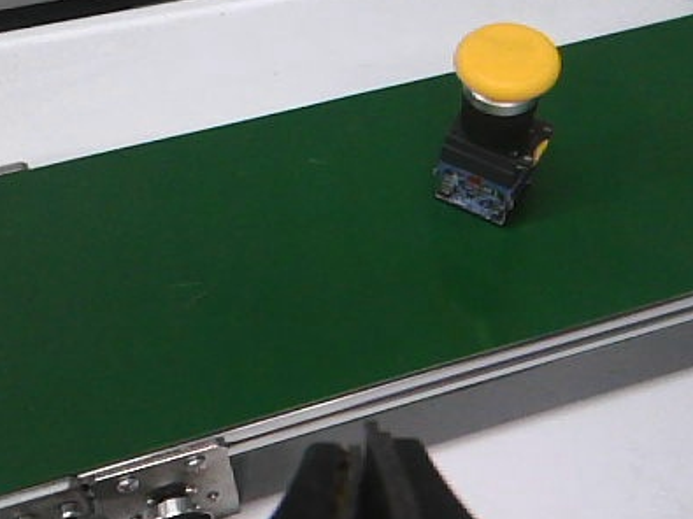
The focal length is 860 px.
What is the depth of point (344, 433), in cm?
33.8
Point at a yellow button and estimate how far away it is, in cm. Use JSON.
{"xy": [507, 60], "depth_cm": 30.0}
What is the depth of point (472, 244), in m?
0.354
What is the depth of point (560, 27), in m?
0.533
